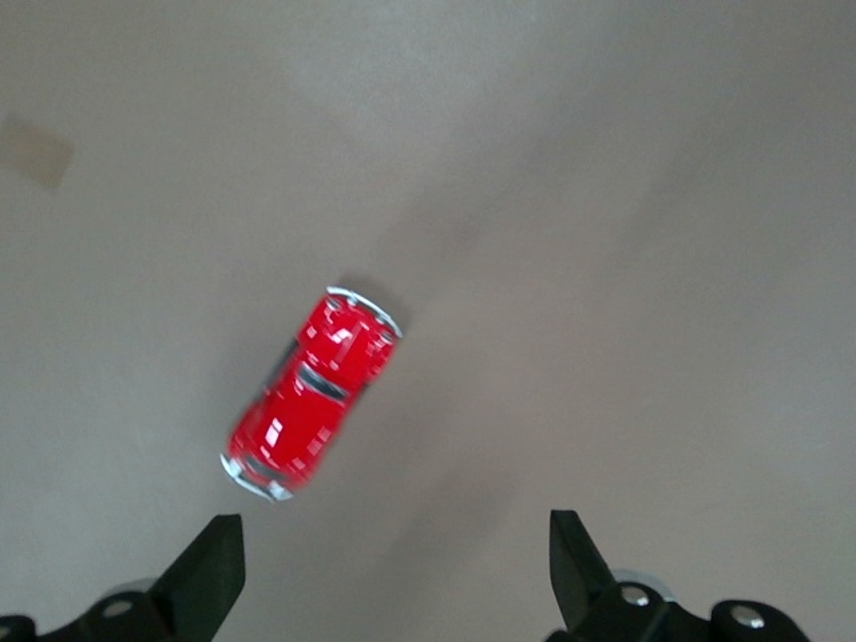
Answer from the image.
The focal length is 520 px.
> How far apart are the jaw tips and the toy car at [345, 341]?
Estimated at 10.5 centimetres.
